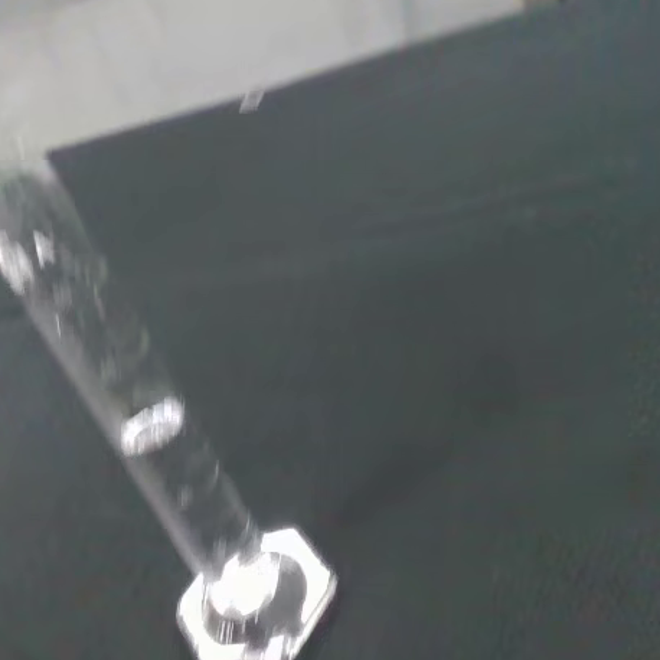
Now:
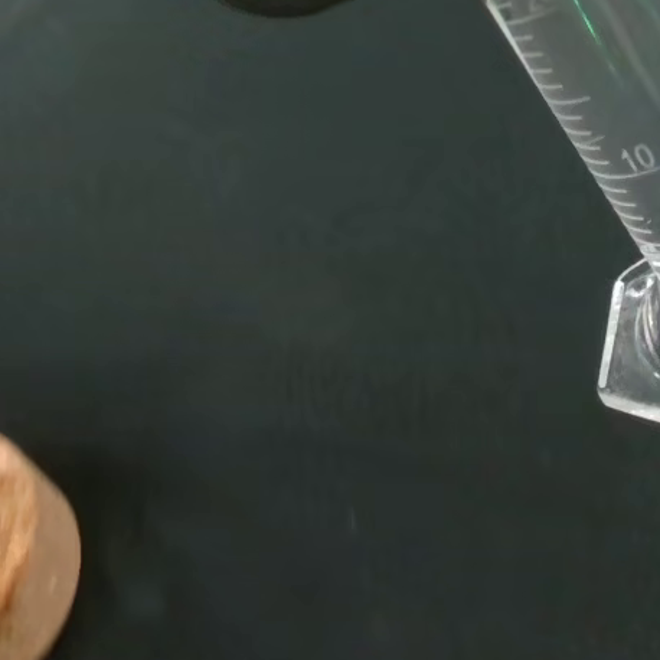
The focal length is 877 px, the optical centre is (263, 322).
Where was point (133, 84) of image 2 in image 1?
[68, 491]
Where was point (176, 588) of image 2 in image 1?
out of view
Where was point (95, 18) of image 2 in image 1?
[24, 434]
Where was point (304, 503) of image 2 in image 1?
out of view
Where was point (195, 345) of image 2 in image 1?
out of view
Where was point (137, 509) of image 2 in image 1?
out of view
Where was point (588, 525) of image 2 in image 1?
out of view
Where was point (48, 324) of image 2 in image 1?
out of view
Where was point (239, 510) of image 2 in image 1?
out of view
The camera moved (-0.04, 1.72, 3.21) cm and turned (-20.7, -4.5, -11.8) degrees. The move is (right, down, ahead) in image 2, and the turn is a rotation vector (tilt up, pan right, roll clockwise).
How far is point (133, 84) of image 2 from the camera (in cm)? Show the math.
Match in image 1: (68, 491)
Lens distortion: small
With the camera's turn undone = (68, 491) rotated by (20.7, 4.5, 11.8) degrees = (142, 136)
Disparity in y = 136 - 84 = 52 px
Pixels from centre = 136 - 322 = -186 px
Depth = (focal length * move down - pixels from centre * move ahead) / disparity = (877 * 1.72 - (-186) * 3.21) / 52 = (1508.44 - (-597.06)) / 52 = 2105.5 / 52 = 40.5 cm
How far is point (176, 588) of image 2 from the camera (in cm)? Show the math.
Match in image 1: out of view, so can't triangulate
Depth by eye ≈ 24.4 cm
